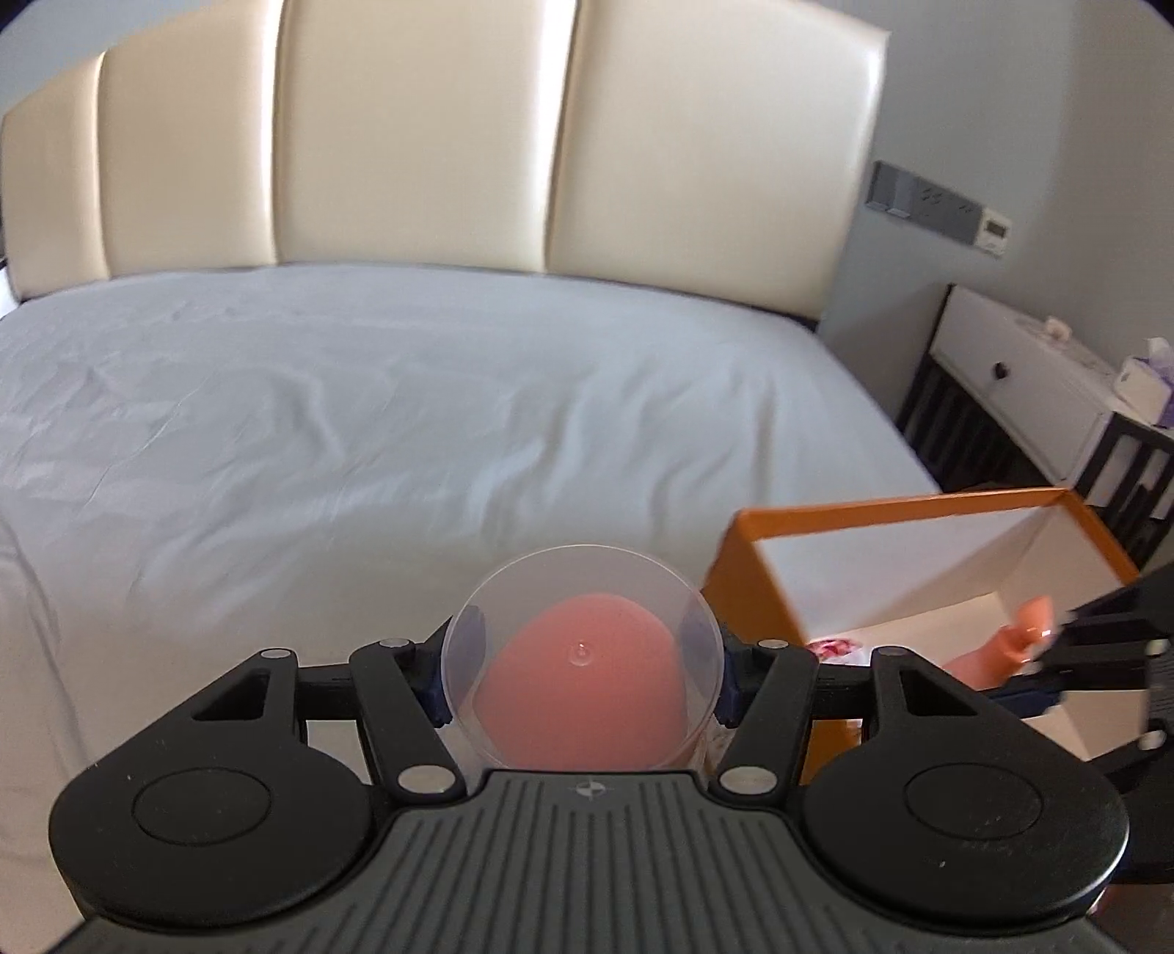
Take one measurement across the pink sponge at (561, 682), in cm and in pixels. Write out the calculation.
Actual size: about 4.4 cm
Edges: (479, 684), (684, 680)
Size in the image = sqrt((684 - 479)^2 + (684 - 680)^2) = 205 px
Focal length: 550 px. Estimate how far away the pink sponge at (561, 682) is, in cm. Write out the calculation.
Distance = focal length * actual size / size in the image = 550 * 4.4 / 205 = 11.8 cm
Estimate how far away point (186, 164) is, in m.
0.634
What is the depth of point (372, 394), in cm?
48.5
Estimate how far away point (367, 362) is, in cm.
53.4
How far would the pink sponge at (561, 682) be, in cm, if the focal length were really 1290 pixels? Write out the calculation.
Distance = focal length * actual size / size in the image = 1290 * 4.4 / 205 = 27.7 cm
